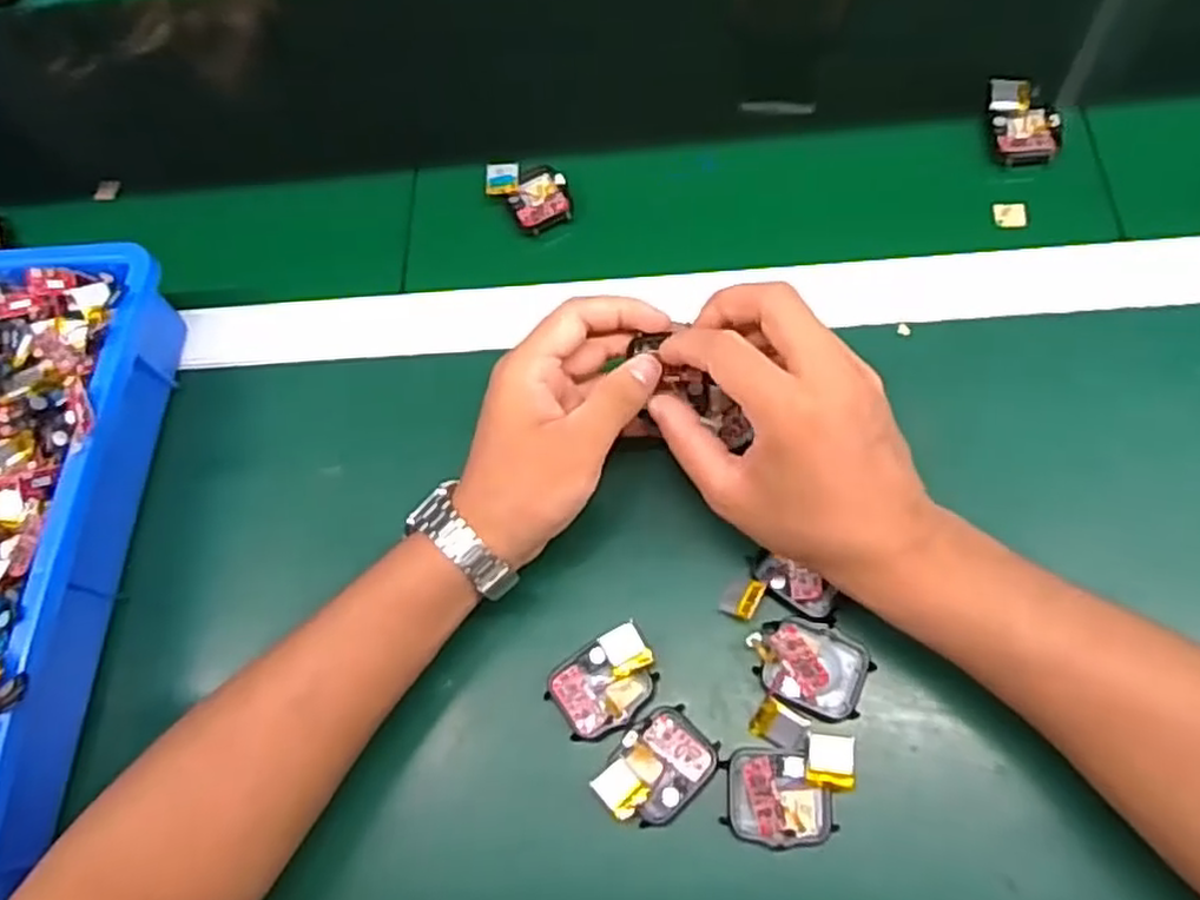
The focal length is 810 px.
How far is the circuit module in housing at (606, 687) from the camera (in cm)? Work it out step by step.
Edges: (562, 715), (653, 653)
True size ≈ 5.1 cm
Size in the image = √((653 − 562)² + (715 − 653)²) = 110 px
Distance = focal length × true size ÷ size in the image = 810 × 5.1 ÷ 110 = 37.6 cm
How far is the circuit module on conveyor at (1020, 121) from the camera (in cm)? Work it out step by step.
Edges: (1024, 79), (1024, 165)
True size ≈ 5.0 cm
Size in the image = 165 − 79 = 86 px
Distance = focal length × true size ÷ size in the image = 810 × 5.0 ÷ 86 = 47.1 cm
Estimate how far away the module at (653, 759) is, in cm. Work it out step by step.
Edges: (696, 727), (611, 814)
True size ≈ 5.4 cm
Size in the image = √((696 − 611)² + (814 − 727)²) = 122 px
Distance = focal length × true size ÷ size in the image = 810 × 5.4 ÷ 122 = 35.9 cm
